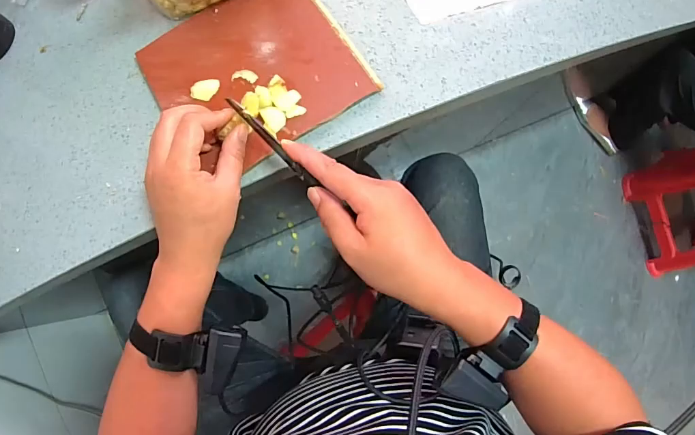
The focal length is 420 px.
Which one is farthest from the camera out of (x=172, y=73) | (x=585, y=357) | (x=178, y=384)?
(x=172, y=73)

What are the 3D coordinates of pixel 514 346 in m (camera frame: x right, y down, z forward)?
(0.138, 0.100, 0.307)

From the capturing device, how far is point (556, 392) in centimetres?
29.8

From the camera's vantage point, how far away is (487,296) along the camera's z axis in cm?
32.2

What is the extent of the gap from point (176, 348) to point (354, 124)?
0.893ft

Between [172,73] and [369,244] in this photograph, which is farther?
[172,73]

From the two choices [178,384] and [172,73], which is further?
[172,73]

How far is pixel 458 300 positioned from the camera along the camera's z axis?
0.318m

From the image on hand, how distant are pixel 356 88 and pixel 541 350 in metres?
0.294

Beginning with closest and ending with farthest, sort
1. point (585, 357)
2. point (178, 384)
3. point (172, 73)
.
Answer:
point (585, 357)
point (178, 384)
point (172, 73)

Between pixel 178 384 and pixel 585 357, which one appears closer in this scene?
pixel 585 357

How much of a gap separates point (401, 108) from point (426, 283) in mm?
188

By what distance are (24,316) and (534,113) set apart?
5.166 ft

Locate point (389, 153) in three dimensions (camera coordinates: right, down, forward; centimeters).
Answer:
(12.3, -18.3, 120.1)

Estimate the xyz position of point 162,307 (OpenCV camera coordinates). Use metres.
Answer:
(-0.161, 0.079, 0.338)

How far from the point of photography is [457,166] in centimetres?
66.3

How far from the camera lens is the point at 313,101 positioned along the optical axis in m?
0.398

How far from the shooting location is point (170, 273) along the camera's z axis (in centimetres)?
34.2

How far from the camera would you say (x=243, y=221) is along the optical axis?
1141mm

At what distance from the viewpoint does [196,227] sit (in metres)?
0.334

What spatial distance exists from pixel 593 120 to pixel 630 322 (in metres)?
0.698

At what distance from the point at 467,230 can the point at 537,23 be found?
318 mm

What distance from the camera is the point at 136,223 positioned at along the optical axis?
38.7 cm
